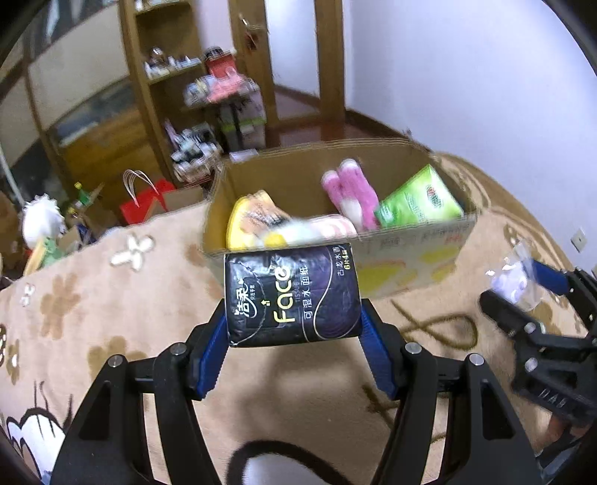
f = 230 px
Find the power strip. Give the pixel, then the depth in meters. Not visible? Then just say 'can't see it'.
can't see it
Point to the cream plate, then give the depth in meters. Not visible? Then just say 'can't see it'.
can't see it
Point to a red bag, then give the depth in meters. Not visible? Then just say 'can't see it'.
144,203, 0.706 m
Does the photo show a black tissue pack? Yes or no?
Yes.
Point to a beige patterned rug. Not visible? Then just say 'can't see it'.
112,299
